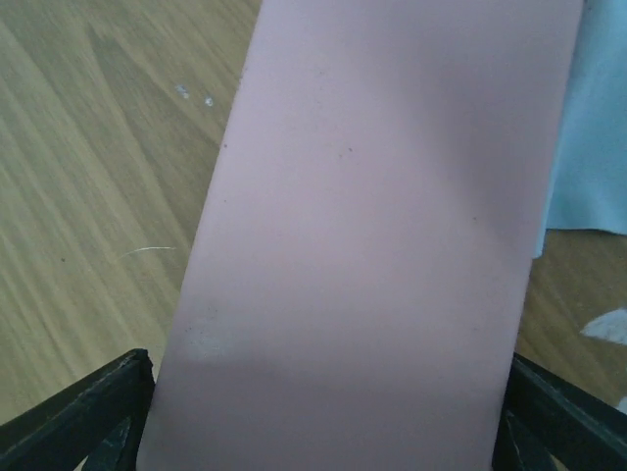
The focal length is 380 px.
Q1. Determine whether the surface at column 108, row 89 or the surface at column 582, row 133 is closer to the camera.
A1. The surface at column 582, row 133

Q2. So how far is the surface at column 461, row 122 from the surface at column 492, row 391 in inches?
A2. ~2.2 inches

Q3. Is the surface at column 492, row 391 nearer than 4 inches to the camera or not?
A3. Yes

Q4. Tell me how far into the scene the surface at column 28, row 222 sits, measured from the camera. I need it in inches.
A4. ~4.9 inches

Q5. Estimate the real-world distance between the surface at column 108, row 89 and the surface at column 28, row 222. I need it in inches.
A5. ~2.0 inches

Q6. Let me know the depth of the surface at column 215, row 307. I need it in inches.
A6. ~3.1 inches

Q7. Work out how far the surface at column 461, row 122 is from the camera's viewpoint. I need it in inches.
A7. ~3.2 inches

